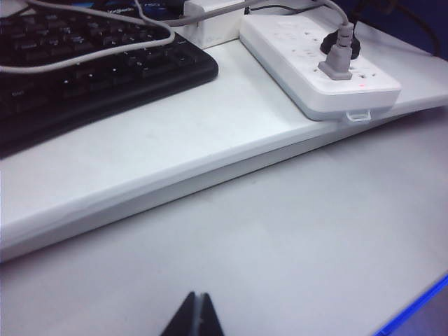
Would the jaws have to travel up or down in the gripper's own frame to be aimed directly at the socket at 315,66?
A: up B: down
A

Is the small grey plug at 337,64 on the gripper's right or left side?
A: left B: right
B

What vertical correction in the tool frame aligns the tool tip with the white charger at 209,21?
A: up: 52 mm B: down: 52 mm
A

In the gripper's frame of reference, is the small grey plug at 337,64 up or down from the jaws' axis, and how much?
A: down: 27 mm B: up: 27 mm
B

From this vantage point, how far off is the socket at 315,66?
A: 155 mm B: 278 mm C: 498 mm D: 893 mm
B

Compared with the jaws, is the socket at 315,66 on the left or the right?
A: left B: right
B

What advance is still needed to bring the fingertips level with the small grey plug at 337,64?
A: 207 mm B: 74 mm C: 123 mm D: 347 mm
A

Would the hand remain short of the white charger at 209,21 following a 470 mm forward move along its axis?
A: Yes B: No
B

